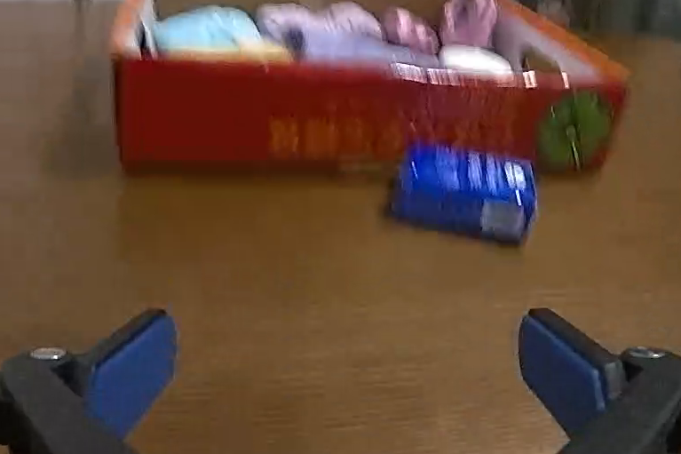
Input: Where should a robot be, right or left of the small blue packet located at (464,190), to push it away from the side edge of the picture it's nearest?
Output: right
Input: Which side edge of the image is the small blue packet located at (464,190) close to, right or left?
Output: right
